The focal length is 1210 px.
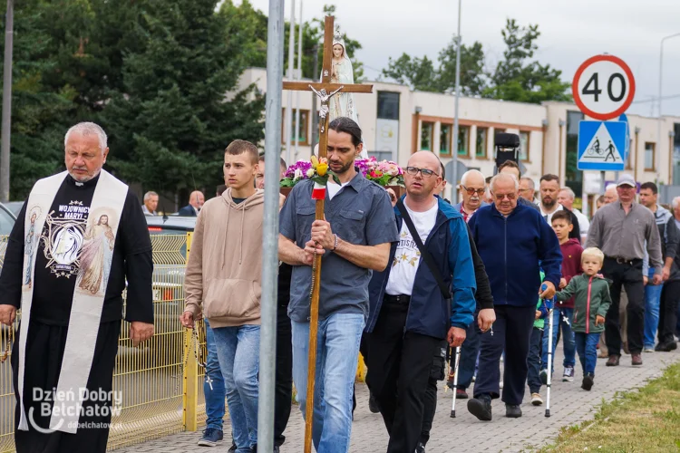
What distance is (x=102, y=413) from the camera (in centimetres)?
647

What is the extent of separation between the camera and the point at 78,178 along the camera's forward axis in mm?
6426

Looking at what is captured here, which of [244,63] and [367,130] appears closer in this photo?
[244,63]

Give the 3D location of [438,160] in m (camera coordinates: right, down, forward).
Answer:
(0.64, -0.43, 7.81)

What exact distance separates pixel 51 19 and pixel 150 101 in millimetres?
9442

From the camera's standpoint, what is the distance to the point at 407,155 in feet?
225

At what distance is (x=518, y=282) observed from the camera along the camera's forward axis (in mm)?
10227

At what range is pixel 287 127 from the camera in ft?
147

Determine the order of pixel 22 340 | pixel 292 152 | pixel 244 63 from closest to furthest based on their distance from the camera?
pixel 22 340 < pixel 244 63 < pixel 292 152

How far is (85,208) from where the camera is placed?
641cm

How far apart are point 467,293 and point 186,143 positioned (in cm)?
4195

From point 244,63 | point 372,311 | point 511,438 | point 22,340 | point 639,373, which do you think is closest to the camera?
point 22,340

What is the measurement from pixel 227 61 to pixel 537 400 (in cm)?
3818

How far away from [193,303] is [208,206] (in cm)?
63

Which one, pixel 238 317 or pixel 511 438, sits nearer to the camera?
pixel 238 317

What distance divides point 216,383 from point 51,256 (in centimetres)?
266

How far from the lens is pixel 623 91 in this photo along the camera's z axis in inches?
521

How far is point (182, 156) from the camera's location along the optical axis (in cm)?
4734

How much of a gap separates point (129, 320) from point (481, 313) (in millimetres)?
2819

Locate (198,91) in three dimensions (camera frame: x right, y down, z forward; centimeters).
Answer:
(-554, -529, 4712)

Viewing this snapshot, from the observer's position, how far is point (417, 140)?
68.0m

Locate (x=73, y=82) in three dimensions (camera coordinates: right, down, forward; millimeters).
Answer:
(-11586, -6257, 52562)

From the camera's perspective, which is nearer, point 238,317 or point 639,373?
point 238,317
